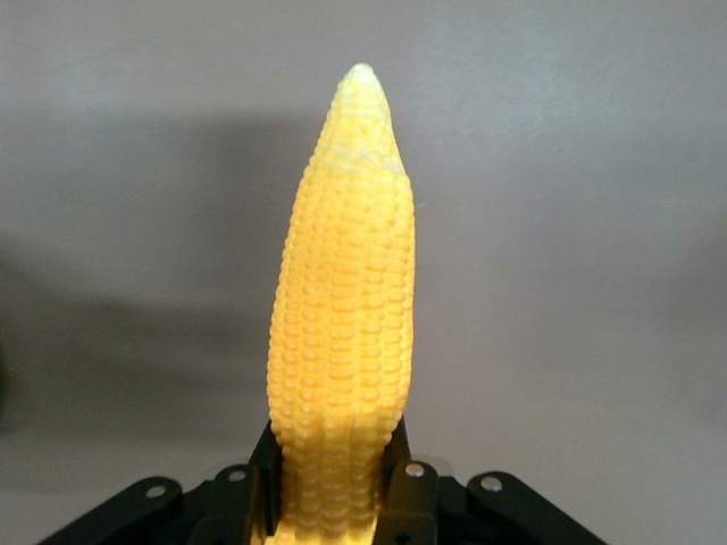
Input: Distance between the spot at pixel (678, 75) and the corn at (341, 329) please
Answer in metres. Reply in plain English.
Output: ~0.306 metres
Input: Determine whether the corn at (341, 329) or the spot at pixel (200, 195) is closer to the camera. Reply in plain English.
Output: The corn at (341, 329), I think.
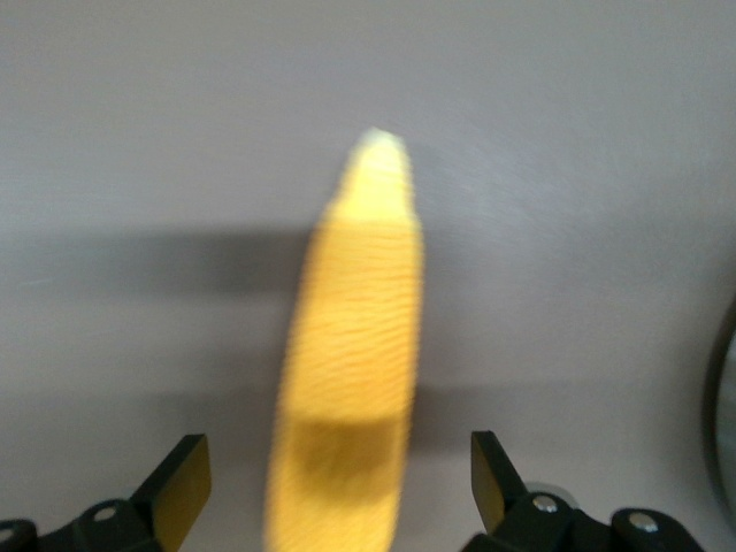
Input: Distance between the corn at (351, 321) and the spot at pixel (620, 254) please
Answer in metres. Reply in plain English.
Output: ~0.122 metres
